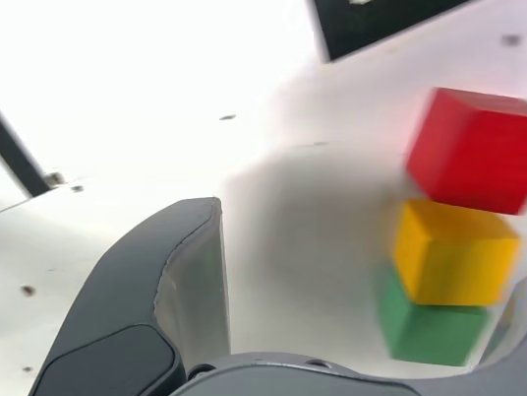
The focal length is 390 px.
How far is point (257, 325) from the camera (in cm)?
27.3
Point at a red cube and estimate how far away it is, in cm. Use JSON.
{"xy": [471, 158], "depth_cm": 15.4}
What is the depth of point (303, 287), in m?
0.249
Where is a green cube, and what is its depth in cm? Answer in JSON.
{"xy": [423, 334], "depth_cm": 20.7}
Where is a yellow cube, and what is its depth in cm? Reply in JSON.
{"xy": [453, 251], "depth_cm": 17.7}
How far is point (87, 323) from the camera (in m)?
0.078
